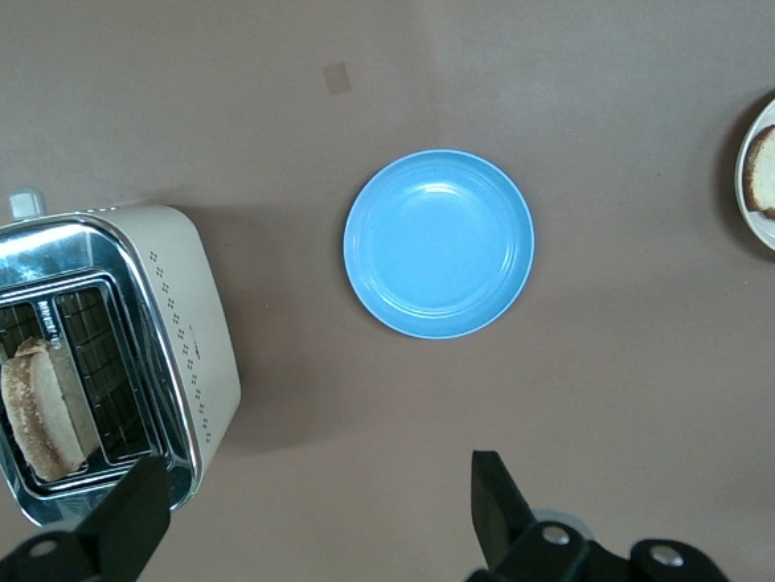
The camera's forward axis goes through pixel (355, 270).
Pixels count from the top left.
Where does the slice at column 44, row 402 lie, in mm, relative to the point between the gripper's closed fingertips? Use camera axes x forward, y left, z up.
Answer:
[190, 207, -30]
Hey, could you tell me where the toaster sits relative to the gripper camera? Give me x, y, z in mm, with the axes defined as x forward, y left, z up.
Answer:
[373, 179, -10]
